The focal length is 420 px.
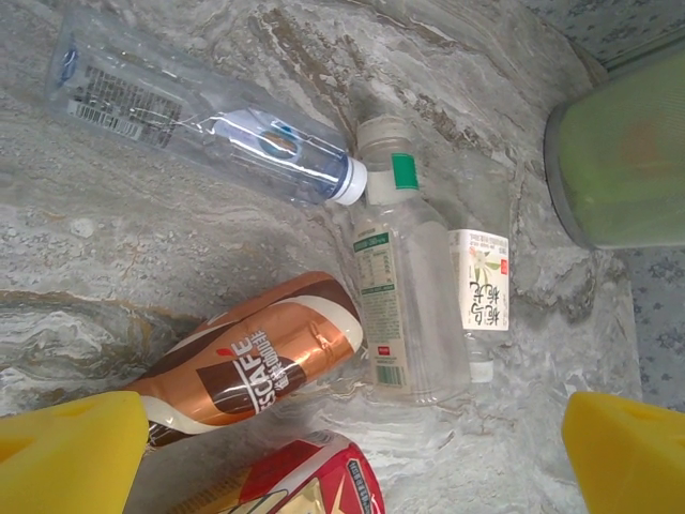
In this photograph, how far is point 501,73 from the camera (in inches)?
19.41

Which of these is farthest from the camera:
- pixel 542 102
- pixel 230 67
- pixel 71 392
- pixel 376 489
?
pixel 542 102

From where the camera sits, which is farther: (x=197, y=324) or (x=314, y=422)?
(x=314, y=422)

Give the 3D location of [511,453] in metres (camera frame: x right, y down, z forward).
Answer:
(0.166, 0.199, 0.424)

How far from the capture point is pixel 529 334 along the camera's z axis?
46.8cm

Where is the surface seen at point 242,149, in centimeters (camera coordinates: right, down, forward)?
(-5.7, -5.9, 22.8)

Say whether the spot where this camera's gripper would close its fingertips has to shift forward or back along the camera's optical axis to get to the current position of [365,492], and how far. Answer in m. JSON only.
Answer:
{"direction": "forward", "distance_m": 0.139}

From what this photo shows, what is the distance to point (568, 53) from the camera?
61.9 cm

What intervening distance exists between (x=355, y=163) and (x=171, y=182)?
117 mm

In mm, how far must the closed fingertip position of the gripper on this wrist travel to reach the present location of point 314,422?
214

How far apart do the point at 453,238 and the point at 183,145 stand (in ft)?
0.722

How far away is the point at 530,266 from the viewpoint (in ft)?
1.587

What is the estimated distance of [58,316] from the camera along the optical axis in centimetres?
20.8

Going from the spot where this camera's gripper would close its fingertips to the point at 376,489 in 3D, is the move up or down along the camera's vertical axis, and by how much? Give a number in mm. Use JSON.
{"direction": "down", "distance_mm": 96}

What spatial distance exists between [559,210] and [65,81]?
529 millimetres

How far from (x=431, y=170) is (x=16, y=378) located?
33.9 centimetres

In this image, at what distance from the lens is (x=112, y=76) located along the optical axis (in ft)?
0.610

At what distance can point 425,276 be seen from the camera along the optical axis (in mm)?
282

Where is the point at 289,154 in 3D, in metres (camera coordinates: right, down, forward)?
(-0.034, -0.059, 0.242)

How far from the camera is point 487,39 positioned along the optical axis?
0.483m

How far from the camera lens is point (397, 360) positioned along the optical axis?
27.9cm

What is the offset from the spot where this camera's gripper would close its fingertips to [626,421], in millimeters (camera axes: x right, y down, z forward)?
(48, -6, -19)

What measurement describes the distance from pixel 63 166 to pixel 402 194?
0.205 metres

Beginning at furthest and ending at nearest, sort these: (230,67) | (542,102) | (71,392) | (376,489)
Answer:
(542,102), (230,67), (376,489), (71,392)

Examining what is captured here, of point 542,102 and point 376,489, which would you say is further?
point 542,102

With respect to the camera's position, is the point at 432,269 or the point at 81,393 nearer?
the point at 81,393

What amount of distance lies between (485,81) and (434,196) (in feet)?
0.578
